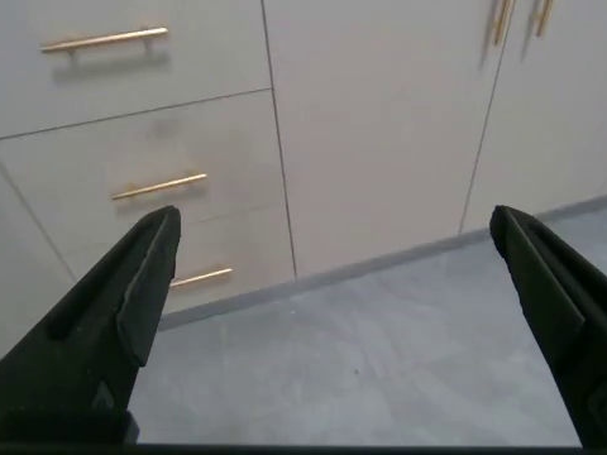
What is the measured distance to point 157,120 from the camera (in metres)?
0.636

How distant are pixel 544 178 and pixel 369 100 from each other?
0.582m

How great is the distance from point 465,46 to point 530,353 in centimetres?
65.5

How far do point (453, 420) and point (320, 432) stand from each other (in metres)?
0.262

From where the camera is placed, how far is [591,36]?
770 mm

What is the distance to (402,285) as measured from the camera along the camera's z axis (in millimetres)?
1032

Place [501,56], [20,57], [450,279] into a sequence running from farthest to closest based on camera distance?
[450,279] > [501,56] > [20,57]

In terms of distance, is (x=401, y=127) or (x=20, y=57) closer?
(x=20, y=57)

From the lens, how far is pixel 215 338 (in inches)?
37.78

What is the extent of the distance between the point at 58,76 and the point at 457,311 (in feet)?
2.958

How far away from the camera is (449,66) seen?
72.8cm

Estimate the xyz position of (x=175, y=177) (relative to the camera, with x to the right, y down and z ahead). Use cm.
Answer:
(-21.6, -8.4, 70.7)

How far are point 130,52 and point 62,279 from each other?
1.474ft

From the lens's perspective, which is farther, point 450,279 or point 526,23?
point 450,279

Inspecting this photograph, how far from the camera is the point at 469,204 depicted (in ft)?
3.296

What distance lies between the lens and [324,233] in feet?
2.984

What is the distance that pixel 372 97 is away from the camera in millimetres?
724

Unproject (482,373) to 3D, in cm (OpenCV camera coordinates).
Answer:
(38.0, 31.0, 87.2)

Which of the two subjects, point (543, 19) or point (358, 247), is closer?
point (543, 19)

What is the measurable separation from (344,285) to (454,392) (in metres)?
0.343

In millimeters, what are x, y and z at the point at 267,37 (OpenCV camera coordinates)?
(-52, -278, 606)

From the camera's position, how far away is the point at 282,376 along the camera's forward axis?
2.905 ft

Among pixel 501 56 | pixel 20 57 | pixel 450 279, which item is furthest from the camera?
pixel 450 279
